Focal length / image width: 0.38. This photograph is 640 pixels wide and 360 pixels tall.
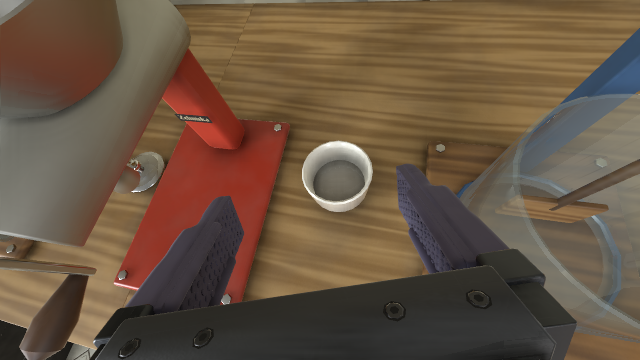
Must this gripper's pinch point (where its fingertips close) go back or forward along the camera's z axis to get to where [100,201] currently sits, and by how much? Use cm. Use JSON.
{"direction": "forward", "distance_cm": 2.8}

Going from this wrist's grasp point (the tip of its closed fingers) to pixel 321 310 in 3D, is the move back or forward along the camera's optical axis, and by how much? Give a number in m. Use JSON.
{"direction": "back", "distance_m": 0.093}

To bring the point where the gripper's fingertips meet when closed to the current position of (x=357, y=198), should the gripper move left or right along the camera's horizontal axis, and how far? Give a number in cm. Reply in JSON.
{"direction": "right", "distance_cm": 4.5}

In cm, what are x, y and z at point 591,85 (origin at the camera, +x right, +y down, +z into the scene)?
(20.6, -7.2, 19.7)

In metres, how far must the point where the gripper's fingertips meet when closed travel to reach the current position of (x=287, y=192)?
0.20

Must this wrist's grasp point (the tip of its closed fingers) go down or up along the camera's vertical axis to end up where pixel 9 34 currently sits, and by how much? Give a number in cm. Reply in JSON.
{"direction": "up", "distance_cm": 7.0}

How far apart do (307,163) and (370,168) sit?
0.250 feet

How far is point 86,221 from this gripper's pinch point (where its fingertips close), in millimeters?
155

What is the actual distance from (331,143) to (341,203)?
8.0 centimetres

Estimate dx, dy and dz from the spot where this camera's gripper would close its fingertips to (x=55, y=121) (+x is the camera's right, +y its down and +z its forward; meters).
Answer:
(-0.158, -0.048, 0.005)

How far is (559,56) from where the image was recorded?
38.0 centimetres

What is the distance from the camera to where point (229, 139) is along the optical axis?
348 millimetres

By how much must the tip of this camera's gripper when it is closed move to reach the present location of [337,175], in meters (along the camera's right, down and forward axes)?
(0.026, -0.019, 0.192)

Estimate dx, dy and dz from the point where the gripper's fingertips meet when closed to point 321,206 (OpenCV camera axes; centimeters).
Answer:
(0.4, 2.2, 18.3)

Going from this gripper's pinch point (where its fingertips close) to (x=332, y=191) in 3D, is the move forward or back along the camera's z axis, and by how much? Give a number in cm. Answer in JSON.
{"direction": "forward", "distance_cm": 18.4}

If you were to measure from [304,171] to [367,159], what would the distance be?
76 millimetres

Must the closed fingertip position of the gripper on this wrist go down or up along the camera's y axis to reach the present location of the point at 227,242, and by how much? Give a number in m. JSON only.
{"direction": "down", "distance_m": 0.020}

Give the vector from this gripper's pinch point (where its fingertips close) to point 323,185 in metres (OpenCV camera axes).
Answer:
(0.007, -0.005, 0.189)

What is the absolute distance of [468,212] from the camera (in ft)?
0.32

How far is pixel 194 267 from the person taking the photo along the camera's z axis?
0.328 ft
